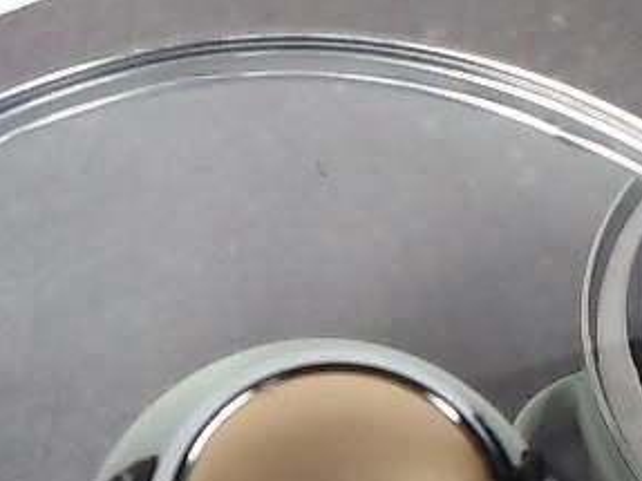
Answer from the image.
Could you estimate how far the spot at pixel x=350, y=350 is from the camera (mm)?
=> 117
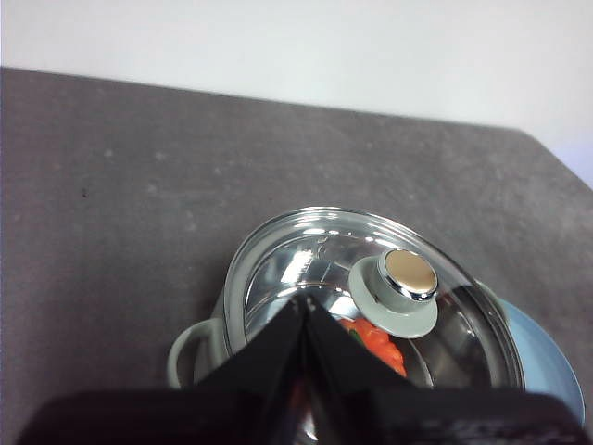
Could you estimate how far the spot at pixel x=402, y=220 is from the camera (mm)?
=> 673
